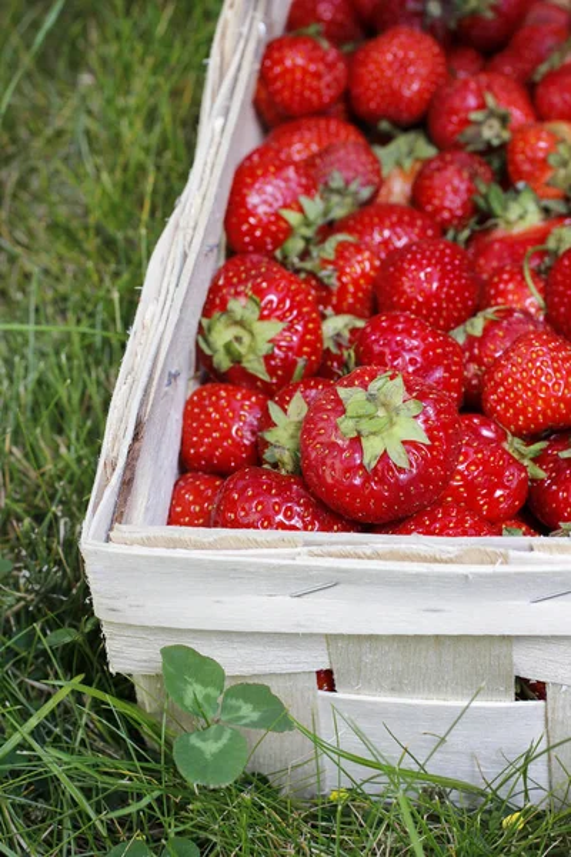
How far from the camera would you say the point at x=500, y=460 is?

It's 437mm away.

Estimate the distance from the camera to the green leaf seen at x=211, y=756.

The camera is 392mm from the green leaf seen at x=211, y=756.

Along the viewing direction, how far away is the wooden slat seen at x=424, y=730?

423mm or so.

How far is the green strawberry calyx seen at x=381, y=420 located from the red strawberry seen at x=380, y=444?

Roughly 6mm.

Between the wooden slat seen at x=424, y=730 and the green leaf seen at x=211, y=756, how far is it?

Estimated: 62mm.

